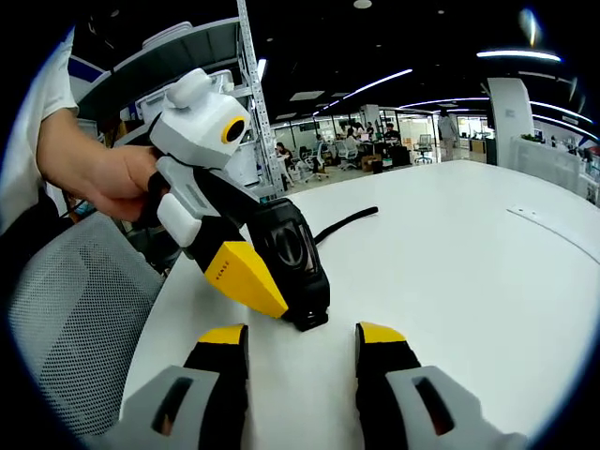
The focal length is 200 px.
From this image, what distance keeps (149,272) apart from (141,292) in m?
0.043

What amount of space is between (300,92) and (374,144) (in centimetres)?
239.7

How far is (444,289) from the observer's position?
135 millimetres

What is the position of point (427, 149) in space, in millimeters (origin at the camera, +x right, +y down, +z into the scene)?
(3438, -2286, 4348)

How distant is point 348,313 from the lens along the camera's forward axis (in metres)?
0.146

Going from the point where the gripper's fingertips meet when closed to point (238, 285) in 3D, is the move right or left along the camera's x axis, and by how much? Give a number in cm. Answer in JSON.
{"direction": "left", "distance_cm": 3.8}

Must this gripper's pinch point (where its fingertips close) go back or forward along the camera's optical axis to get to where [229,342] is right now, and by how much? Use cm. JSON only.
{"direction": "back", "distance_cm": 4.4}

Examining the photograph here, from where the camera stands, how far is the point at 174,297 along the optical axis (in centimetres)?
20.6

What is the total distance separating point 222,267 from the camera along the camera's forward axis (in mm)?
98

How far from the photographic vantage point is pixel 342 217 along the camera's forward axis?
330 mm

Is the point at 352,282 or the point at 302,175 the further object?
the point at 302,175

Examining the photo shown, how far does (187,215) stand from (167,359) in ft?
0.447

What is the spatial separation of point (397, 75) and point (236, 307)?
17.791 feet

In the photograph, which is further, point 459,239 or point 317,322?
point 459,239

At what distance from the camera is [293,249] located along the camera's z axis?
0.448 feet

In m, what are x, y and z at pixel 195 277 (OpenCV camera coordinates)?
(-0.151, 0.064, 0.243)

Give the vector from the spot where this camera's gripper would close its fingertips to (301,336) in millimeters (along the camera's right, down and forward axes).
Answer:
(-6, 16, 9)

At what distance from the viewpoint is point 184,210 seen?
98 millimetres

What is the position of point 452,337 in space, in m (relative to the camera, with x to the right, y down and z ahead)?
(0.103, 0.073, 0.093)

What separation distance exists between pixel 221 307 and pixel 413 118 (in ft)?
22.301

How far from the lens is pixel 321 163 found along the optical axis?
4.972 metres

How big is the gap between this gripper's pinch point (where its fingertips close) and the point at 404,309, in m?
0.076

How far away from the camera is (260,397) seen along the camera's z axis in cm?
9.1

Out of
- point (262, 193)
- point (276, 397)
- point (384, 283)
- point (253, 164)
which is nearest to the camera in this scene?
point (276, 397)

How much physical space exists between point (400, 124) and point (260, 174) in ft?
18.636

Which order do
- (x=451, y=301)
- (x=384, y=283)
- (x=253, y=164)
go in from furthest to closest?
1. (x=253, y=164)
2. (x=384, y=283)
3. (x=451, y=301)
